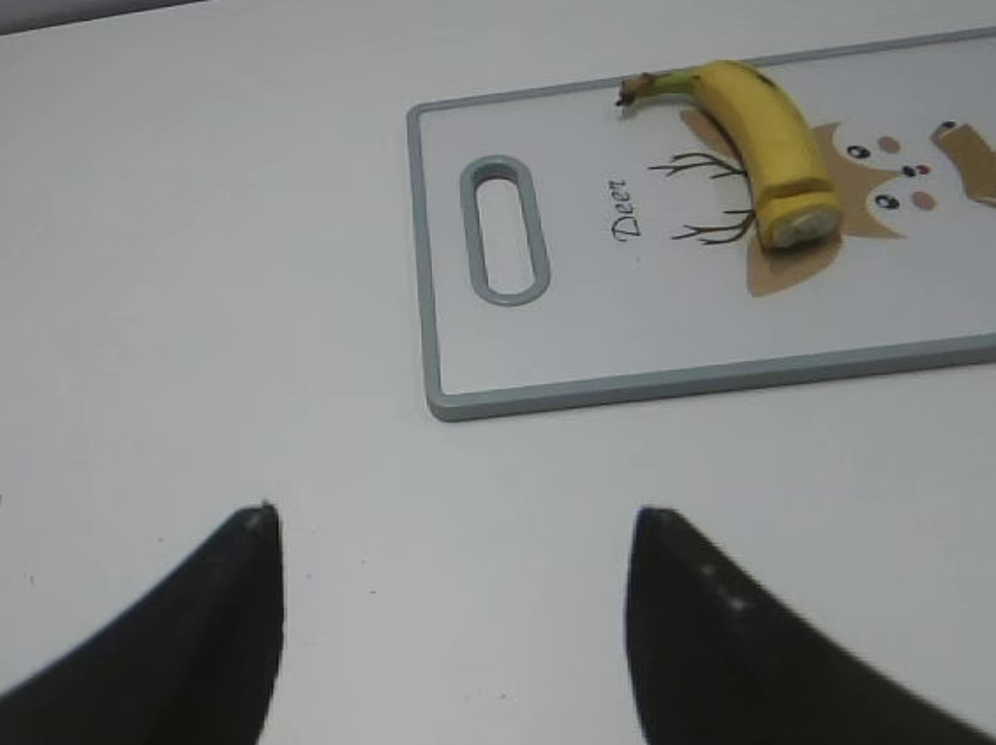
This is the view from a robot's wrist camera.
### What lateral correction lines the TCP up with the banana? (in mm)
right: 163

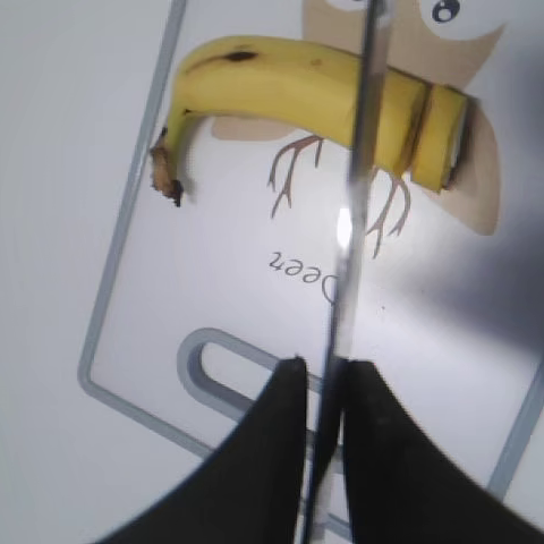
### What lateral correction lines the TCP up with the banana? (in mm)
left: 12

